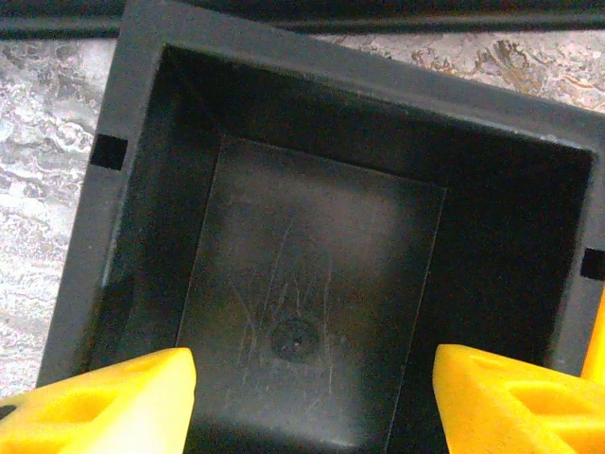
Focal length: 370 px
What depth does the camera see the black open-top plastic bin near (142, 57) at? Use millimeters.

Maybe 80 mm.

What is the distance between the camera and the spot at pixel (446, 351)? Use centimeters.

It's roughly 8.5 cm from the lens.

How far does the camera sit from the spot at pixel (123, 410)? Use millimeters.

About 62 mm from the camera.

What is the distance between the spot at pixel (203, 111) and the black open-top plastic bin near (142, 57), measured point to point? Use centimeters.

Best guess: 3.7 cm.

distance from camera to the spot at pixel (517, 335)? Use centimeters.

About 9.9 cm.

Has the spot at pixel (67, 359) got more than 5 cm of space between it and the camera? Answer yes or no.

Yes

